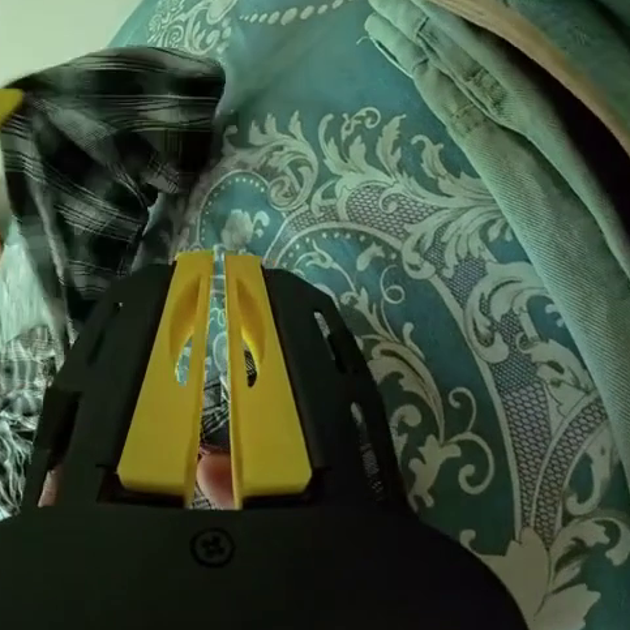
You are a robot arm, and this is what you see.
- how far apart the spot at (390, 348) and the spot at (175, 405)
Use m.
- Approximately 0.122 m
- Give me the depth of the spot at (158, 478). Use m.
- Approximately 0.059 m
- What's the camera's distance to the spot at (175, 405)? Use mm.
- Approximately 70 mm
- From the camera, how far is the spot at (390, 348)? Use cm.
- Approximately 17.5 cm
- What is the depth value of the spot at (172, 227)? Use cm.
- Approximately 28.5 cm
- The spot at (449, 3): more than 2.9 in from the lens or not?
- Yes
